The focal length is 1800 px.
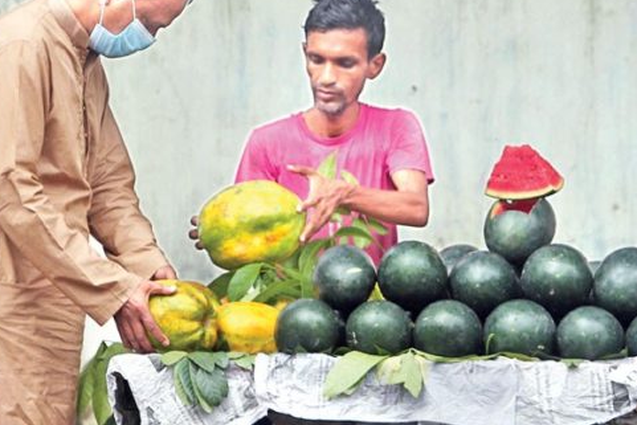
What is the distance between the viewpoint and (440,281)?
4984 mm

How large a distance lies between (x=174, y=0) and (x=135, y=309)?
915 mm

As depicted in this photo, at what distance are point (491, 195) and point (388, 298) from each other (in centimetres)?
49

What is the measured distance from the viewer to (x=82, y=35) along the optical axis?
517 centimetres

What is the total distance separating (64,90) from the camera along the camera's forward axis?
5.10 metres

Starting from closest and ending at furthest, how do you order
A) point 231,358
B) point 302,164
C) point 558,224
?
point 231,358
point 302,164
point 558,224

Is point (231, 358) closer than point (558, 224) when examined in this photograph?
Yes

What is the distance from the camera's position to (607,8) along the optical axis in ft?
25.9

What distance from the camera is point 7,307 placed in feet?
16.7

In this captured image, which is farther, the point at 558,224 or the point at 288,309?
the point at 558,224

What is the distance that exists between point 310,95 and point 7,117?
312 cm

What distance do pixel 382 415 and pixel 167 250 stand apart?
3.33 meters

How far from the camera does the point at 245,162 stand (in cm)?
597

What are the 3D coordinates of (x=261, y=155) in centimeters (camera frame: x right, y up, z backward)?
(-19, 19, -594)

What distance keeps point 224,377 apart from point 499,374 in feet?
2.45

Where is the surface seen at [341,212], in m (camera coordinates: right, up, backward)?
(0.07, 0.00, -5.59)

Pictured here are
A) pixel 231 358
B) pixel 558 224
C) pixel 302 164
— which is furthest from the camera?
pixel 558 224

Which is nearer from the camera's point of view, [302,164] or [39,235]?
[39,235]

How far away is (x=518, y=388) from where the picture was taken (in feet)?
15.5

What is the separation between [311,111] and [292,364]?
140 centimetres

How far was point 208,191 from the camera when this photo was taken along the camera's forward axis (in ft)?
26.2

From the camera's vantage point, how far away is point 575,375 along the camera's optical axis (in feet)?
15.4

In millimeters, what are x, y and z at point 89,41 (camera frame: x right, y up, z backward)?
(-657, 490, -5201)
